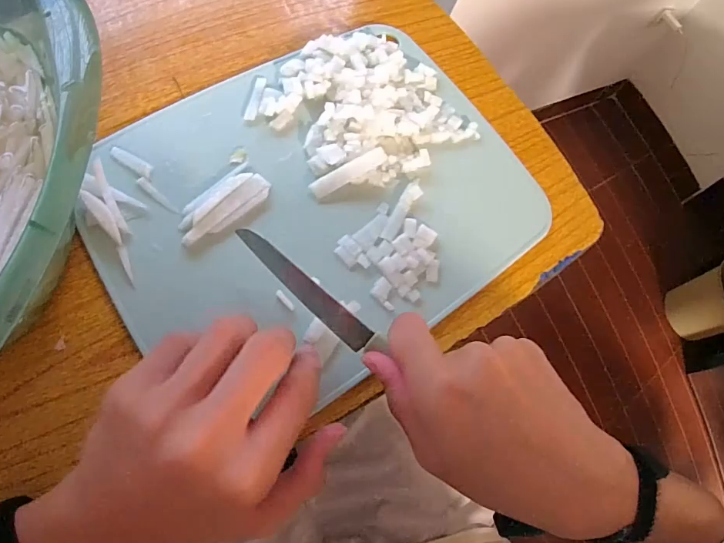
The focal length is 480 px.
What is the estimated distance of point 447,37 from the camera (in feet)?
1.234

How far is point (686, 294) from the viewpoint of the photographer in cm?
123.6

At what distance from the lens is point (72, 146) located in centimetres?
16.0

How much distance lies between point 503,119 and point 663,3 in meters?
1.181

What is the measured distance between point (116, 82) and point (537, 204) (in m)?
0.322

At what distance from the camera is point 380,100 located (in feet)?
1.027

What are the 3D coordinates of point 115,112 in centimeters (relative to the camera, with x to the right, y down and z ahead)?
(-16.8, -10.8, 28.1)

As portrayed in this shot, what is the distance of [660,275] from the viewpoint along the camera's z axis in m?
1.432

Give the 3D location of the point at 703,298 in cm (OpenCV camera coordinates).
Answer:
(105.8, 9.6, 118.4)

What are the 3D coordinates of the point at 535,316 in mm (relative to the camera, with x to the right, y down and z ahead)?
(436, 114, 1133)

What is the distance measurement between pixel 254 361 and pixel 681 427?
5.277 ft

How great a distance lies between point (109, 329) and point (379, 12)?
33.0cm

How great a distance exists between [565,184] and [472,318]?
147 millimetres

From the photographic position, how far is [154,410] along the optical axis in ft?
0.542

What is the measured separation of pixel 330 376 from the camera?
0.262m

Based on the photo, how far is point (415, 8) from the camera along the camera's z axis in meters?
0.381

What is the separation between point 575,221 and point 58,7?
37.2 cm

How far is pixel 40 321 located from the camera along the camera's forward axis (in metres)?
0.231
